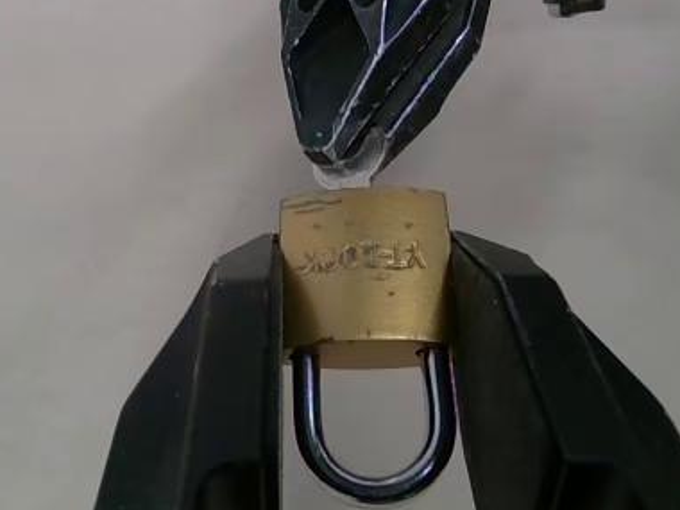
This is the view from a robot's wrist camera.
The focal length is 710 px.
Quick one: the brass padlock or the spot at (11,416), which is farther out from the camera? Answer: The spot at (11,416), by depth.
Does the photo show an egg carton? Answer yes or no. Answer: no
